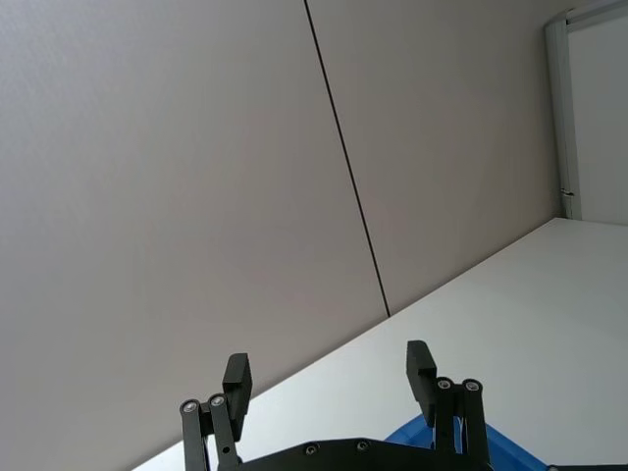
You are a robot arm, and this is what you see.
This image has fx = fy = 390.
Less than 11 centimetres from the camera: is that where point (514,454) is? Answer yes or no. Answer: No
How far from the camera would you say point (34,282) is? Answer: Around 39.0 centimetres
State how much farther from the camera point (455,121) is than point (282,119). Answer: Around 13.1 centimetres
